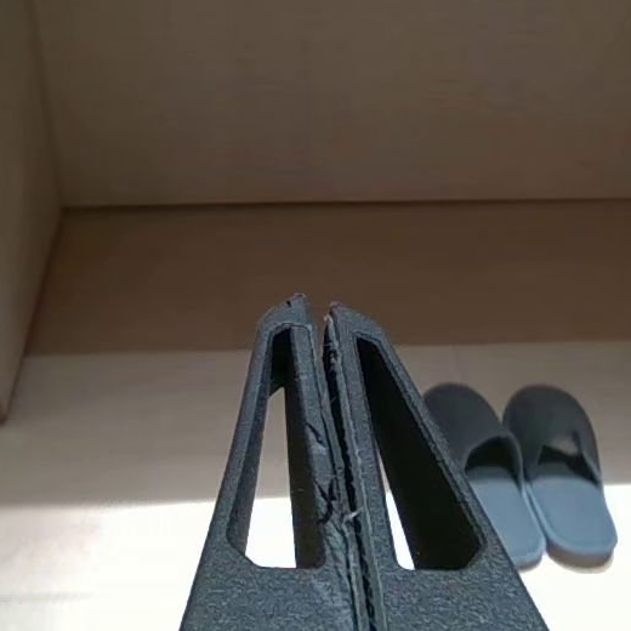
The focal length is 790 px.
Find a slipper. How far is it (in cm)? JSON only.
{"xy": [483, 450], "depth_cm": 93.7}
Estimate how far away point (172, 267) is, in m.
1.26
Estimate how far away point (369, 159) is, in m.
1.36
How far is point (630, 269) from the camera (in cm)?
127.3
